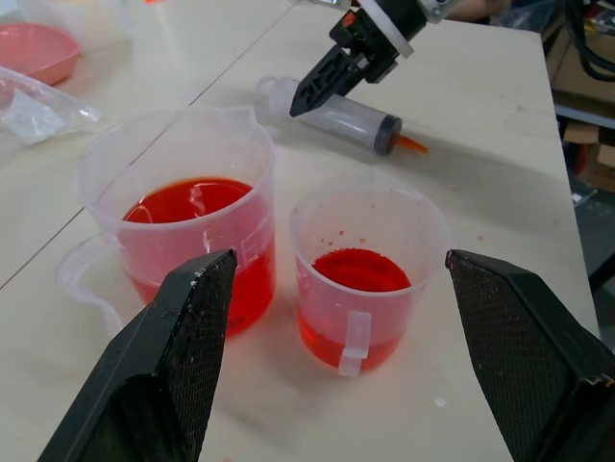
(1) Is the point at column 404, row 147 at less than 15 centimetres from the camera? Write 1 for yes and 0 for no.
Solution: 0
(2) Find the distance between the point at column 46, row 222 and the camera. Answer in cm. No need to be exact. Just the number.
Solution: 29
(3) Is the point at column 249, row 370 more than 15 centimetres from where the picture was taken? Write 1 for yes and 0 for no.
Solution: 1
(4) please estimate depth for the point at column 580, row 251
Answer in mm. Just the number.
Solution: 280
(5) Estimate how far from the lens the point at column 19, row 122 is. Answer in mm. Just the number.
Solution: 332
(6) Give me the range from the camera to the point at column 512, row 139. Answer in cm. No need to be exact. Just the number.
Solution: 38
